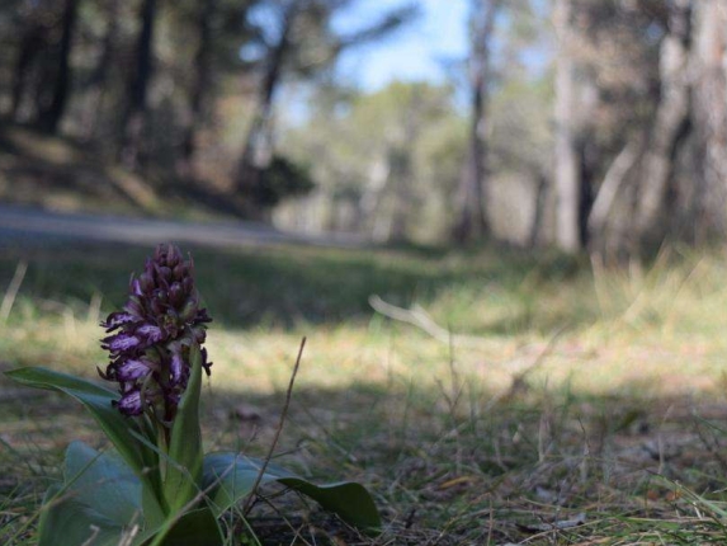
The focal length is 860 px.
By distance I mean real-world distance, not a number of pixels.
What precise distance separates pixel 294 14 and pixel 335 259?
718 inches

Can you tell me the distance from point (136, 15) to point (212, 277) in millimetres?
19806

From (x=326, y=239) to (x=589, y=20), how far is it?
6691 mm

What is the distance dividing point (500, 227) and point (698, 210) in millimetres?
47408

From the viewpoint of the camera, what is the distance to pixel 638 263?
520 cm

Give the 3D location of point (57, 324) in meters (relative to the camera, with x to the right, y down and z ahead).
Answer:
(-1.39, 0.23, 3.93)

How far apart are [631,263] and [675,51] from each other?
11077mm

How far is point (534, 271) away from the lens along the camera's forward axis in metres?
5.65

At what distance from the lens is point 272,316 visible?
517cm

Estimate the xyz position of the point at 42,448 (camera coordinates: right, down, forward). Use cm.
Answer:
(-70, 38, 188)

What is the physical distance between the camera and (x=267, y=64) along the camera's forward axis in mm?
26492

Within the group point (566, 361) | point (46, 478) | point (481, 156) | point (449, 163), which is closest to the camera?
point (46, 478)

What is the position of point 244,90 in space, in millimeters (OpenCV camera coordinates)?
(-4317, -6593, 31260)

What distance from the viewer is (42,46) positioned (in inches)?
923

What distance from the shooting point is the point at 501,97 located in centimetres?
4254

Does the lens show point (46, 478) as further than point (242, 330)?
No

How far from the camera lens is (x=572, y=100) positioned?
19427 mm

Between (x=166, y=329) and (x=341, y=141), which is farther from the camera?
(x=341, y=141)

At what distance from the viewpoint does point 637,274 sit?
4708 millimetres

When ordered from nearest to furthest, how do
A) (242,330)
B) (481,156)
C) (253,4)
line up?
(242,330) → (481,156) → (253,4)

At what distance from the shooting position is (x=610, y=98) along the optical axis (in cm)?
2015

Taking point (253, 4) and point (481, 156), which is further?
point (253, 4)

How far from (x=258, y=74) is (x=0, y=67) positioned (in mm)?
8512
